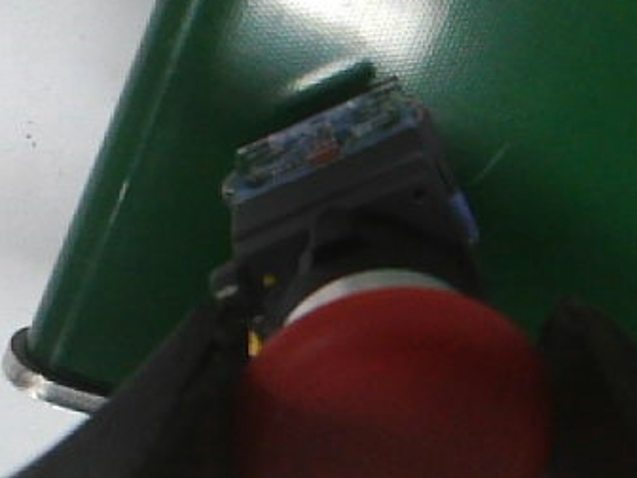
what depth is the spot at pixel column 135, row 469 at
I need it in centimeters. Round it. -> 8 centimeters
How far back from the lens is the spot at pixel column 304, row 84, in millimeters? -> 178 millimeters
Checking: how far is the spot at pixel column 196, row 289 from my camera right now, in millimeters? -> 189 millimeters
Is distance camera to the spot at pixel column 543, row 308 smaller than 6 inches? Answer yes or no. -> No
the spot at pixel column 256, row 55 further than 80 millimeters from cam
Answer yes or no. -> Yes
